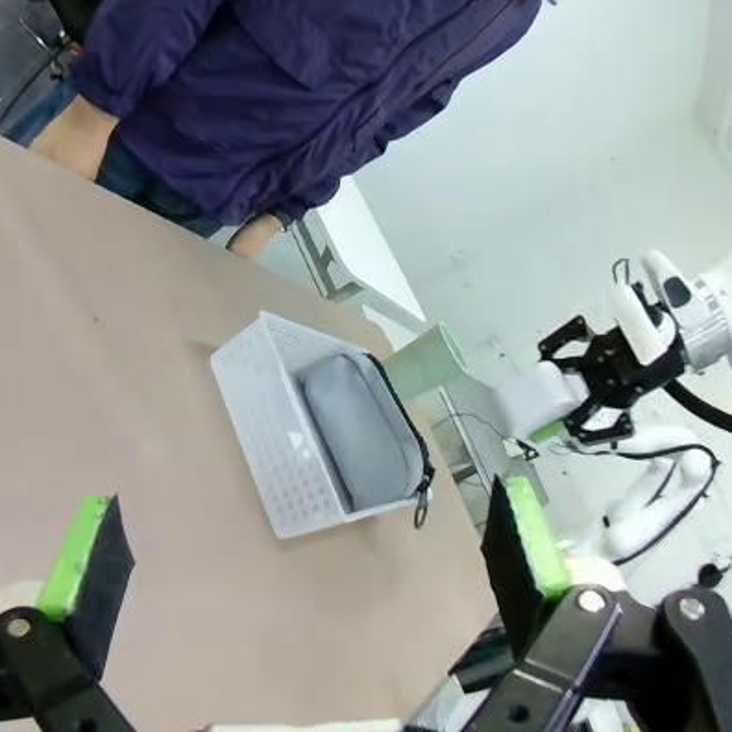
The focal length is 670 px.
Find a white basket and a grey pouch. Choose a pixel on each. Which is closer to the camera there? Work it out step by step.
White basket: at (257, 366), depth ≈ 63.1 cm
Grey pouch: at (372, 440), depth ≈ 76.0 cm
Compare the depths: 63.1 < 76.0
Closer: white basket
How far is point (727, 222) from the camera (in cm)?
308.3
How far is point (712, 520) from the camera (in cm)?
282.9
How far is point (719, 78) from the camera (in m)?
2.717
